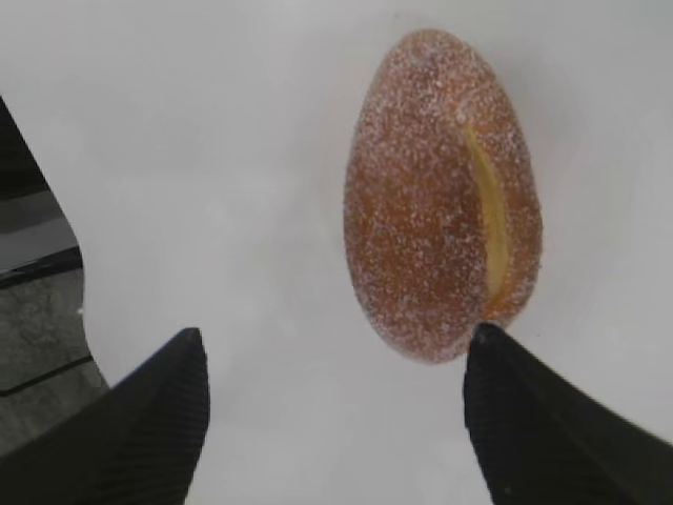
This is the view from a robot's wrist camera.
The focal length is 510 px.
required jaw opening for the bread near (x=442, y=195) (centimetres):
5.7
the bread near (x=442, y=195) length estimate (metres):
0.109
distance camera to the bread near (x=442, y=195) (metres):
0.146
